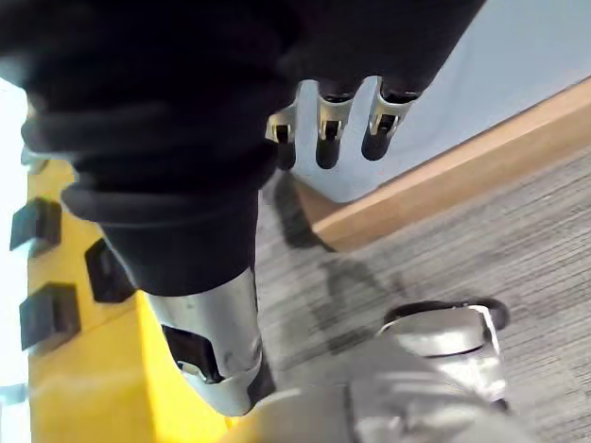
- the depth at point 291,308?
- I'd estimate 24.6 inches.
- How far does the camera sit from the grey floor near 463,239?
- 21.5 inches.
- Point 360,59 is how far from the camera?
- Approximately 2.8 inches.
- Could you check if point 276,223 is closer to the camera than 60 inches?
- yes
- please estimate depth for point 436,363
- I'd say 10.4 inches.
- Of point 195,327 and point 460,349, which is a longer way from the camera?
- Looks like point 460,349.
